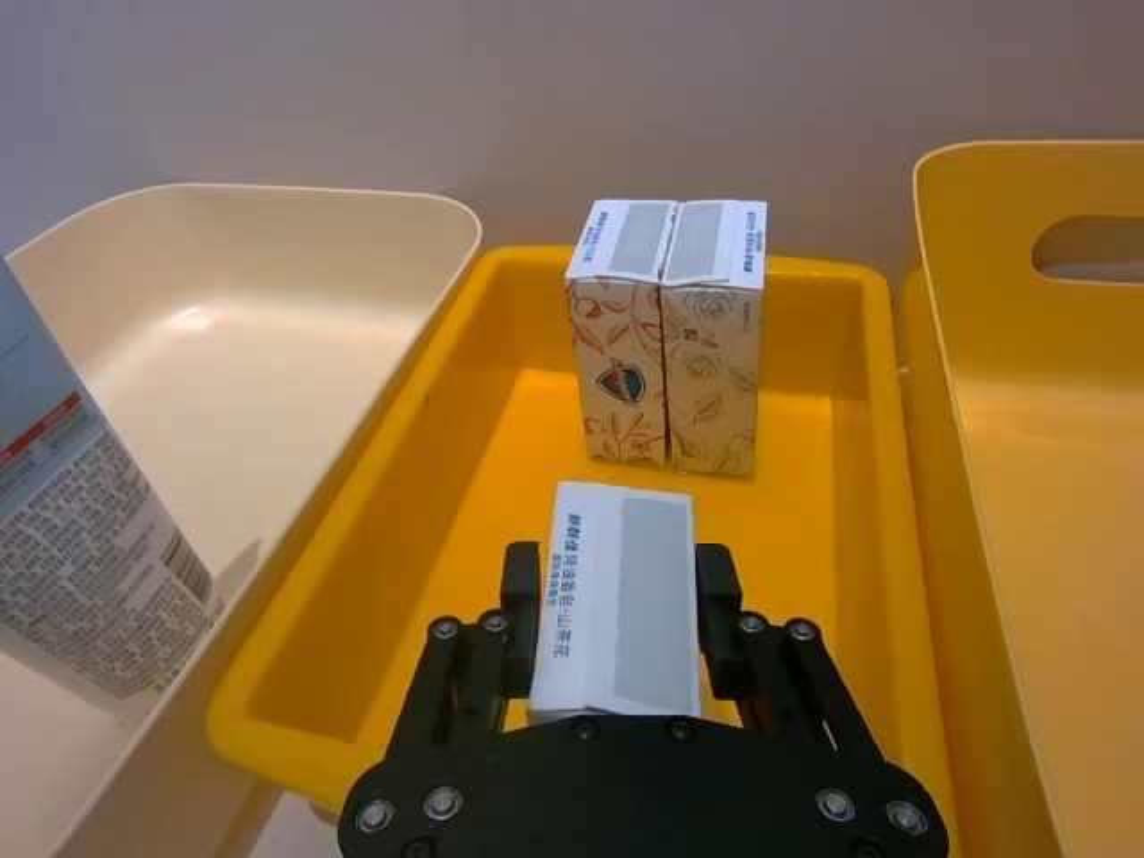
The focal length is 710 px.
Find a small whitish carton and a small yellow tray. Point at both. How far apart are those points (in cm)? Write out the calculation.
Small whitish carton: pixel (621, 606), depth ≈ 15.2 cm
Small yellow tray: pixel (385, 556), depth ≈ 24.6 cm
Difference across the image ≈ 7.7 cm
Depth difference = 24.6 − 15.2 = 9.4 cm
Total distance = √(difference across the image² + depth difference²) = √(7.7² + 9.4²) = 12.2 cm
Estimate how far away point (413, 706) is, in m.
0.132
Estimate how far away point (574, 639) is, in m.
0.148
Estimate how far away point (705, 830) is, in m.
0.104
